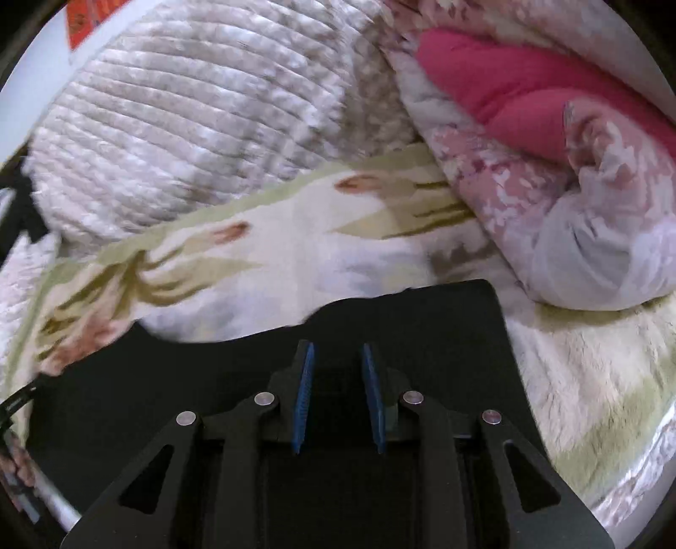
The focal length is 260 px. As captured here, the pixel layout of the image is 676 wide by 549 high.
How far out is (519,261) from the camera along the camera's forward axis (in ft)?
0.55

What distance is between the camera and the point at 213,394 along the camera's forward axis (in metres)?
0.15

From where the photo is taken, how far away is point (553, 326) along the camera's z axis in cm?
13.3

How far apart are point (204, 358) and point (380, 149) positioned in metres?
0.41

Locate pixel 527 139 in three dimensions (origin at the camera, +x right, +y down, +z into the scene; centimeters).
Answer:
(16.2, -12.1, 14.9)

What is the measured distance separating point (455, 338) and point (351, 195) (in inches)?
8.02

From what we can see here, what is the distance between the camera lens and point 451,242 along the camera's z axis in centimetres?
21.6

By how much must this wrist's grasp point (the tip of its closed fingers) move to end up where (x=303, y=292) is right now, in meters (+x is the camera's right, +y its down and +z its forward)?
(-0.029, -0.028, 0.087)

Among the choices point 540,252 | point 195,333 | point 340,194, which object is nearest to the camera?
point 540,252

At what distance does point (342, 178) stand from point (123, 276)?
37.2cm

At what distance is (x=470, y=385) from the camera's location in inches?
4.28

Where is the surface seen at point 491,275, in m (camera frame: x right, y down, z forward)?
(0.124, -0.007, 0.182)

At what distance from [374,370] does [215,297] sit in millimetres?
191

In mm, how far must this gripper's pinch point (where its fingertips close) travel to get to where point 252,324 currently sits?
106

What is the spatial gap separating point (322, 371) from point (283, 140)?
0.37 metres

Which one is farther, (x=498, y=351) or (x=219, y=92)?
(x=219, y=92)

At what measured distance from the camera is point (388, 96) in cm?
33.0

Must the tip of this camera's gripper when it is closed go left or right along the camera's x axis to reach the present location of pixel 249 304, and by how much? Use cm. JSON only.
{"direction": "left", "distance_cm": 7.8}

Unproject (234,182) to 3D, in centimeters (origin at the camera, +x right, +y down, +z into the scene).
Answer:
(-17.5, -17.3, 39.9)

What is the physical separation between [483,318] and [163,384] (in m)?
0.23

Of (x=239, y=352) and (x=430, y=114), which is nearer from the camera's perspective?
(x=239, y=352)

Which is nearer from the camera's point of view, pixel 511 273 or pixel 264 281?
pixel 511 273

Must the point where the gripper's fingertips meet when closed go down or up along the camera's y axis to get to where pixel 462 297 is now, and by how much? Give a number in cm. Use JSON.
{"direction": "up", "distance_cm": 2.8}

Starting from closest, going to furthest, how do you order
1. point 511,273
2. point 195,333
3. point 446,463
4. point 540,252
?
point 446,463, point 540,252, point 511,273, point 195,333

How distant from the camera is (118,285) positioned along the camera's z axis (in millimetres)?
305

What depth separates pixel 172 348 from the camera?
0.613ft

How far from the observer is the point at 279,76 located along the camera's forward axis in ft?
0.97
